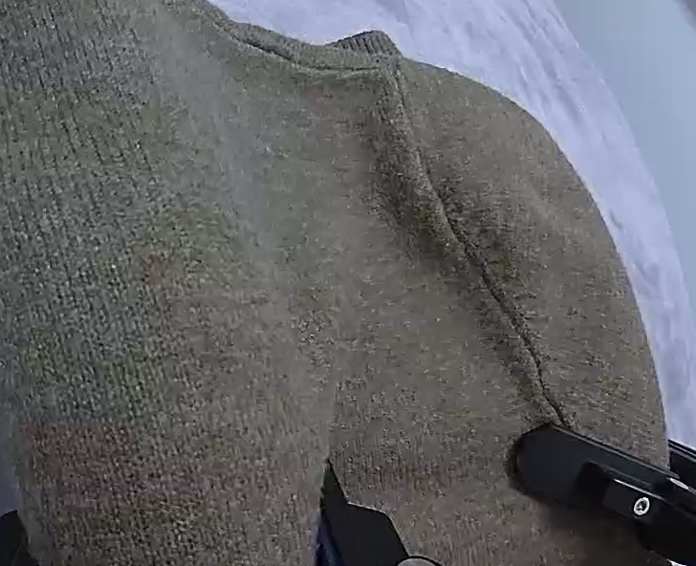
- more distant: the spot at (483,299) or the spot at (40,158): the spot at (483,299)
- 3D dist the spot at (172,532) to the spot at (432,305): 10.5 cm
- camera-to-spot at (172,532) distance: 7.6 cm
